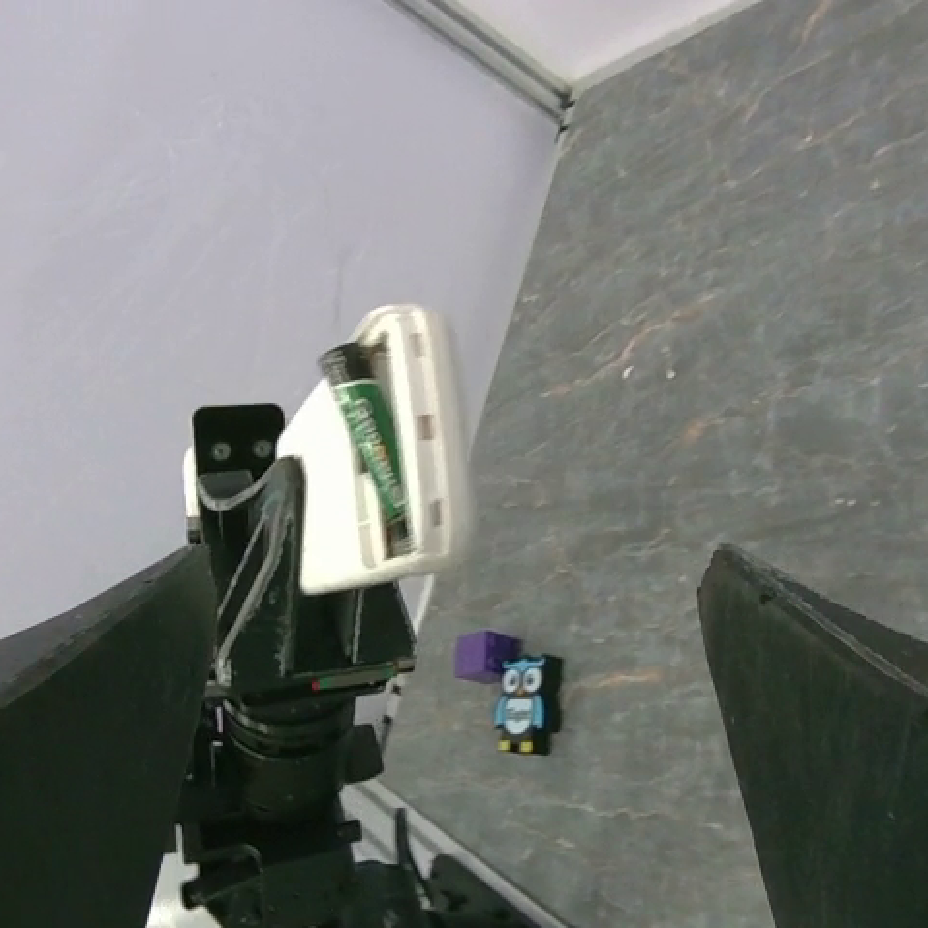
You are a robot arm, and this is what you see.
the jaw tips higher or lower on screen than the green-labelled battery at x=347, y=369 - lower
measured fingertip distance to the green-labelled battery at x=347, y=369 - 5 centimeters
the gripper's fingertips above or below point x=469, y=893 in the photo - above
